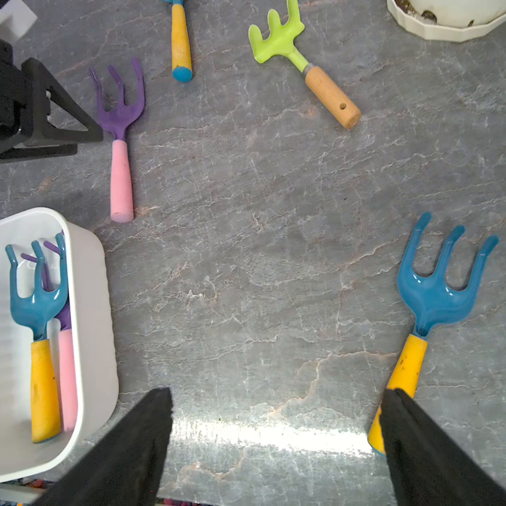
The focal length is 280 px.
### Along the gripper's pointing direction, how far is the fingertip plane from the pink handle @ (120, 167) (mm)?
301 millimetres.

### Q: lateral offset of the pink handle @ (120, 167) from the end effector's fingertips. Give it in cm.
19.7 centimetres to the left.

